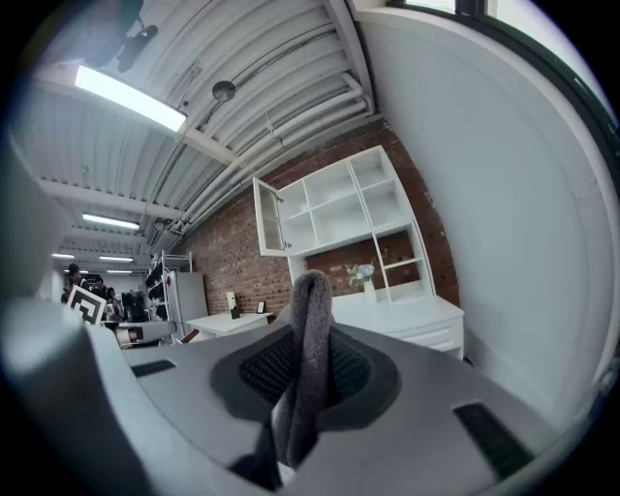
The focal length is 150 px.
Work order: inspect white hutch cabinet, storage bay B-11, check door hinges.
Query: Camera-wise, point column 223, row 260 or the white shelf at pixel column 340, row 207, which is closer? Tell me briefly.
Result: Should be the white shelf at pixel column 340, row 207.
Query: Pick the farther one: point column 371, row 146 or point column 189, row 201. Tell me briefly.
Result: Farther: point column 189, row 201
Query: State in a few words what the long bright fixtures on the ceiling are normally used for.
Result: Lighting the room
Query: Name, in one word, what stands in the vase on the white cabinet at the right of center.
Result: Flowers
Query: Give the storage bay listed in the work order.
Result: Bay B-11
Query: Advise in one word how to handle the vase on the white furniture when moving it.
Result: Gently
